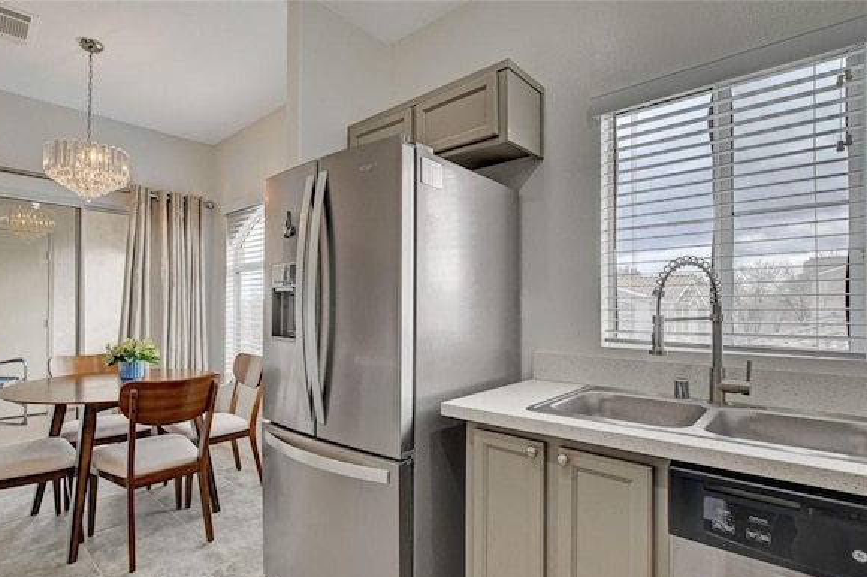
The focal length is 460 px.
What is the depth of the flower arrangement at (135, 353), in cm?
286.7
